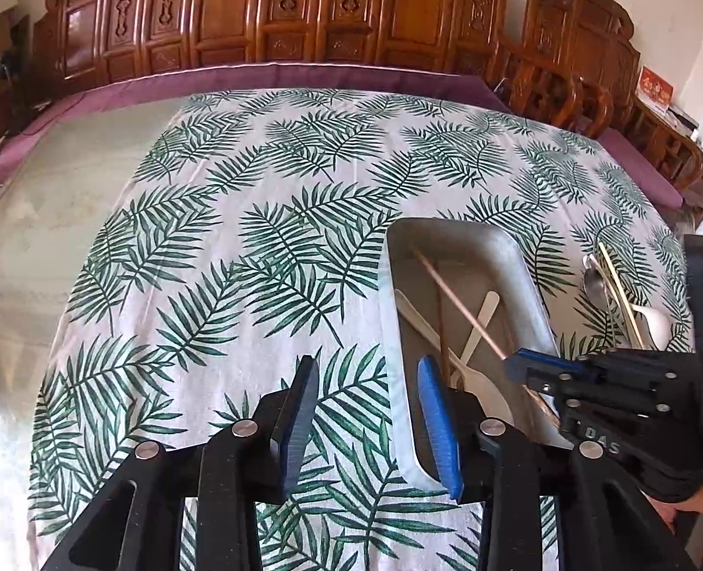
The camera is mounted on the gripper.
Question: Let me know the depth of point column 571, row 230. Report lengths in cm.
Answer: Estimated at 38.5 centimetres.

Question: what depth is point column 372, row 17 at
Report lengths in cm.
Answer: 91.9 centimetres or so.

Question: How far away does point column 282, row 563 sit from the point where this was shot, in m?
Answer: Around 0.158 metres.

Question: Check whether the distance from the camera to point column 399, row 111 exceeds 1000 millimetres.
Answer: no

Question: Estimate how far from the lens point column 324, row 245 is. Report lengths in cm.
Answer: The depth is 32.2 centimetres.

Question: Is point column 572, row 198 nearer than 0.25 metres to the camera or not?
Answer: no

